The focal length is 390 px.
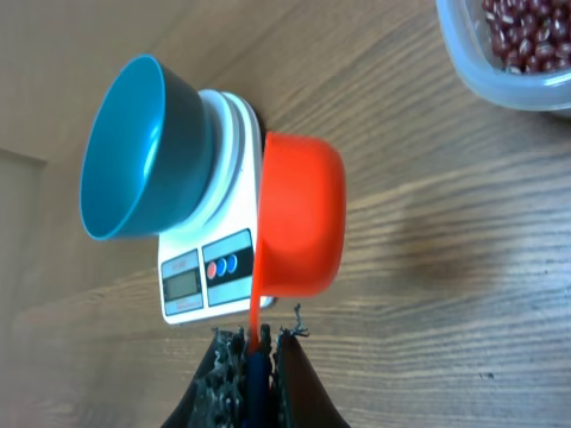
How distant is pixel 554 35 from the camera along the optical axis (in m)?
0.160

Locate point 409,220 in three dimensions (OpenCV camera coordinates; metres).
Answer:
(0.076, 0.004, 0.241)

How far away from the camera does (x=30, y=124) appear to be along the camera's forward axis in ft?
2.553

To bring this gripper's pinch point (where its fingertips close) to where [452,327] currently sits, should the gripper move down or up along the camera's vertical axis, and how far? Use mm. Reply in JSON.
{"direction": "down", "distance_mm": 27}

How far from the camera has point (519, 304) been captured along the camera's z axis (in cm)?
19.2

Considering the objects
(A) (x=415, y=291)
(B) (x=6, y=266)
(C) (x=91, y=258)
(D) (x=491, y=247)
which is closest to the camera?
(D) (x=491, y=247)

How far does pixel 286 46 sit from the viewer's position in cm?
36.3

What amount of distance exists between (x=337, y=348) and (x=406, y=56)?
0.203 metres

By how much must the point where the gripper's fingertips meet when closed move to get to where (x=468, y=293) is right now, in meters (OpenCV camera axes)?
(0.101, 0.008, 0.114)

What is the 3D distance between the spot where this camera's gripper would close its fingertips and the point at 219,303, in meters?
0.242

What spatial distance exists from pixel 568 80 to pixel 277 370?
136 mm

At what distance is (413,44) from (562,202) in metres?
0.142

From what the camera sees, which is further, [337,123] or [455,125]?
[337,123]

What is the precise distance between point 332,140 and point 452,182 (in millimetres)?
100

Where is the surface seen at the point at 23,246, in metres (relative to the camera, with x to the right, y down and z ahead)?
(-0.648, 0.081, 0.921)

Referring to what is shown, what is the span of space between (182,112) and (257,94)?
0.347ft

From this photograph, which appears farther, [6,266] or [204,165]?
[6,266]

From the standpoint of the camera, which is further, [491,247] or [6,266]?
[6,266]

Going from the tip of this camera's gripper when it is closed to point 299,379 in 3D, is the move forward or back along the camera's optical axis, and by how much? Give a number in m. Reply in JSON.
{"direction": "back", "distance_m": 0.026}

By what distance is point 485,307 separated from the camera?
0.202 m

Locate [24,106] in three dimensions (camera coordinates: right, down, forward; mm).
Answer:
(-509, -210, 726)

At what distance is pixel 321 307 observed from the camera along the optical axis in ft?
0.895

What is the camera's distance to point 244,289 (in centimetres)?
30.8

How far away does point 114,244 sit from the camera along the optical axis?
0.546 metres

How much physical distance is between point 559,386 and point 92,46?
2.298 feet

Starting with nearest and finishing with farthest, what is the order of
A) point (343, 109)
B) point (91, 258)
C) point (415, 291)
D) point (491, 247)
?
point (491, 247) < point (415, 291) < point (343, 109) < point (91, 258)

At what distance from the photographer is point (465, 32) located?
0.164m
